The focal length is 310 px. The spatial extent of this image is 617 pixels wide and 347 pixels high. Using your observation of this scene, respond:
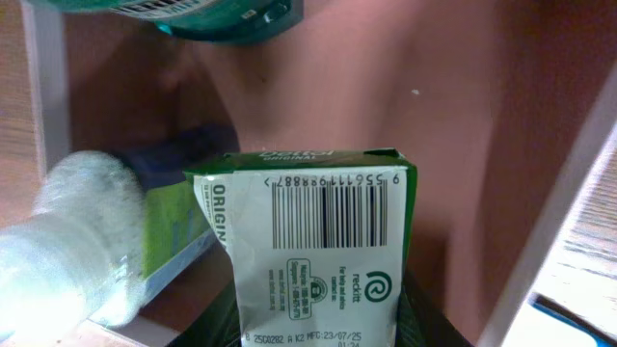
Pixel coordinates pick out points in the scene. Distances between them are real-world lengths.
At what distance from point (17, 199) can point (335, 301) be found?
1.120ft

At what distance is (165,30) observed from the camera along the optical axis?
16.6 cm

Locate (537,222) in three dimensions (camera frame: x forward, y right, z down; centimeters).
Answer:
(9.7, 7.3, 1.6)

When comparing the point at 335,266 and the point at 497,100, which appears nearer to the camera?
the point at 335,266

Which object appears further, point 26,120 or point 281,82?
point 26,120

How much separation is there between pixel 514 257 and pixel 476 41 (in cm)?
11.1

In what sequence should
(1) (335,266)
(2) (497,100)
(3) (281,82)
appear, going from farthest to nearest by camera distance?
1. (3) (281,82)
2. (2) (497,100)
3. (1) (335,266)

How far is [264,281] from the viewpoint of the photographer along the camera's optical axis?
0.236 feet

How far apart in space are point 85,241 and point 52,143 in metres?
0.05

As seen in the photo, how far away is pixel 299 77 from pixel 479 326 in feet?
0.50

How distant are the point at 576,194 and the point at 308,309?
8.0 centimetres

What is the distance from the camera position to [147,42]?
169 mm

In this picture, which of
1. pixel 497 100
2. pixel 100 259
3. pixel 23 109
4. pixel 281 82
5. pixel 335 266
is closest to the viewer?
pixel 335 266

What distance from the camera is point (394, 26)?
16.6cm

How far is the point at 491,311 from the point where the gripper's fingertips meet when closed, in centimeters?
7.0

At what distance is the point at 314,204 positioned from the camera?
67 mm

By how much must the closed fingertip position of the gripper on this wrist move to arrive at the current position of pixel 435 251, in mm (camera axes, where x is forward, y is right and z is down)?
(98, 81, 14)

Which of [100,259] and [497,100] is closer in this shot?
[100,259]

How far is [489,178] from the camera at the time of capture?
0.543 ft

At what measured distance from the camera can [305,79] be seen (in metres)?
0.19

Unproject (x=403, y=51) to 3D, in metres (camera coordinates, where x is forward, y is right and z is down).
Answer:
(0.169, 0.053, -0.065)

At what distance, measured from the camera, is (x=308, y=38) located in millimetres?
180

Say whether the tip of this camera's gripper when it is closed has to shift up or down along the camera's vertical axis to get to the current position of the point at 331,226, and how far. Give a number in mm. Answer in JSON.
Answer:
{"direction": "up", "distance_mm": 23}

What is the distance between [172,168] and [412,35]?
140mm

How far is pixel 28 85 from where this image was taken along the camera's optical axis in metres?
0.24

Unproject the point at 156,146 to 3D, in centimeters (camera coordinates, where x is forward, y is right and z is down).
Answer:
(15.9, -7.6, -1.3)

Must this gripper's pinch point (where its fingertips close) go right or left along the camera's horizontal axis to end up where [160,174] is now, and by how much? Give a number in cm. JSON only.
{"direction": "left", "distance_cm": 6.3}
